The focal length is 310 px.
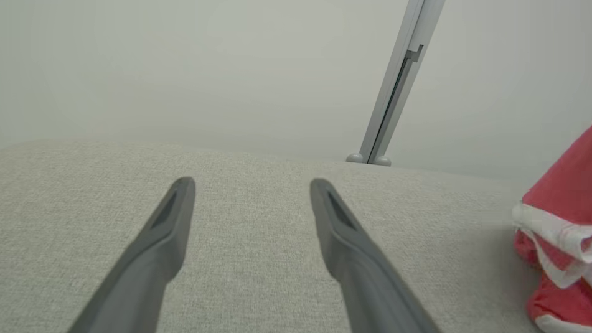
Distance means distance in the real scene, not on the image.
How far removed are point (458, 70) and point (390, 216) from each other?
0.506m

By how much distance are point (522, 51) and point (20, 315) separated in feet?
2.902

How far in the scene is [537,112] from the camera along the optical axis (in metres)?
0.747

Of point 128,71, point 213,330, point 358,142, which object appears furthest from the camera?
point 358,142

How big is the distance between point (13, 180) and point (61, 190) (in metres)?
0.062

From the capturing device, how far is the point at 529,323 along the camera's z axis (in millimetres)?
239

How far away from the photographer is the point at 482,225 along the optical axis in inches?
13.41

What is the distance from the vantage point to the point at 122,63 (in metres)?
0.608

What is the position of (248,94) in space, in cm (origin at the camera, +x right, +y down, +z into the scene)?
(-10.5, -15.9, 66.5)

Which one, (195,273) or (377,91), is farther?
(377,91)

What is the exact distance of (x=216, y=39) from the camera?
1.979 ft

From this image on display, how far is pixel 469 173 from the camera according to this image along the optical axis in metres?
0.817

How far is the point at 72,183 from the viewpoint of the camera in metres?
0.291

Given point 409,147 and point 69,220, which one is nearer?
point 69,220

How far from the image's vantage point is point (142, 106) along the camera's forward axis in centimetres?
65.7

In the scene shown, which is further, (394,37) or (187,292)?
(394,37)

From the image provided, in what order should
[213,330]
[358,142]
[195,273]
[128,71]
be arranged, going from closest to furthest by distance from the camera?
[213,330] → [195,273] → [128,71] → [358,142]

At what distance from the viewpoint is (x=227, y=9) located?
1.900 ft

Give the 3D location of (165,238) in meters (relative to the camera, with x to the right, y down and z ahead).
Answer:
(-0.032, 0.018, 0.073)

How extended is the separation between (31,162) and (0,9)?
1.558ft

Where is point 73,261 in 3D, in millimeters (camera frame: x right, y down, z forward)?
(-167, 72, 211)

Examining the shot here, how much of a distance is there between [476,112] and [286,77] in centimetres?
44.4

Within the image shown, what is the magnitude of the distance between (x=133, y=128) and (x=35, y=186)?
432mm
